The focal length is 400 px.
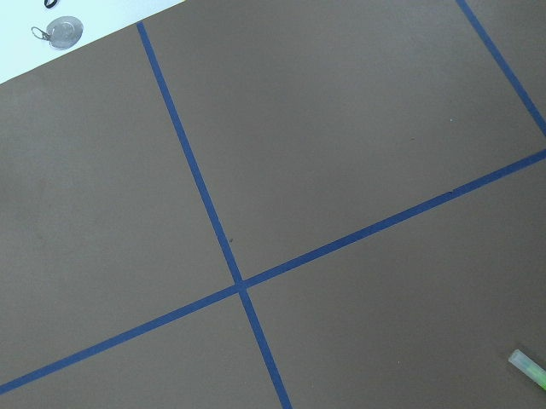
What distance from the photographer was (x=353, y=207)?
1.542 feet

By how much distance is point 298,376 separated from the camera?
1.427 feet

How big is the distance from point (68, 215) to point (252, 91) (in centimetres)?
28.5

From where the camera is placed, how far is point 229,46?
0.537m

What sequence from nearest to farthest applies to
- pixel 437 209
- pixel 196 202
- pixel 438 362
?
pixel 438 362 → pixel 437 209 → pixel 196 202

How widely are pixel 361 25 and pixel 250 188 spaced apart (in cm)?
26.3

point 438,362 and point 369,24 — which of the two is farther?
point 369,24

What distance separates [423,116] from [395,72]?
6.9 centimetres

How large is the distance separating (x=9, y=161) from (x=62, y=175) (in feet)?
0.274

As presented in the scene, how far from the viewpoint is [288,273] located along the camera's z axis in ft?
1.511

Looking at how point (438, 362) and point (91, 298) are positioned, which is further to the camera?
point (91, 298)

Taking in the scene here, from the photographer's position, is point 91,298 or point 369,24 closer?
point 91,298

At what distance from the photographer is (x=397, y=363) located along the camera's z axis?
16.80 inches

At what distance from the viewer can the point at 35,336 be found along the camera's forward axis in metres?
0.477

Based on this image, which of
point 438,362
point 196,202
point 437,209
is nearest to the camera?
point 438,362

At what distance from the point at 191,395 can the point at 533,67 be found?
22.19 inches

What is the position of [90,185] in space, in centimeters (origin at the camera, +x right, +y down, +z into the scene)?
(-23.6, -2.7, 51.3)

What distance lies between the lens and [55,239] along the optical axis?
502 millimetres

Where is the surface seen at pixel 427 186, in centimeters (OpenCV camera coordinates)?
(18.2, -2.4, 46.6)

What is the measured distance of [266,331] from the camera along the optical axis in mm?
449

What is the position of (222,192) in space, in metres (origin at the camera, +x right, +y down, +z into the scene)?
(-0.063, -0.018, 0.492)

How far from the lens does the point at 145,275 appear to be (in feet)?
1.569

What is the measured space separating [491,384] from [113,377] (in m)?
0.416
